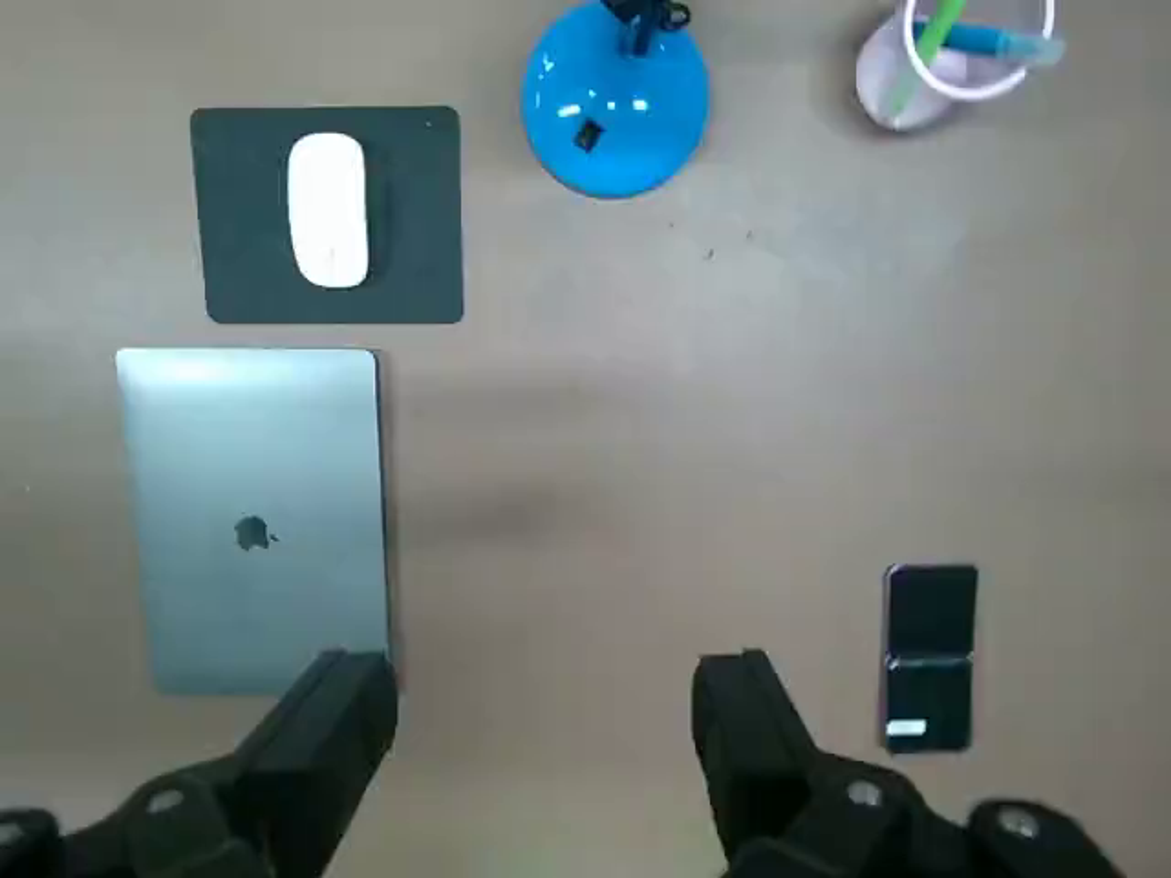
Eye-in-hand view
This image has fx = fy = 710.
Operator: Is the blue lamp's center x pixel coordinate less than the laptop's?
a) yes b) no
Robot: b
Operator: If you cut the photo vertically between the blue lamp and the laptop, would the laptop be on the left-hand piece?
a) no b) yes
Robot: b
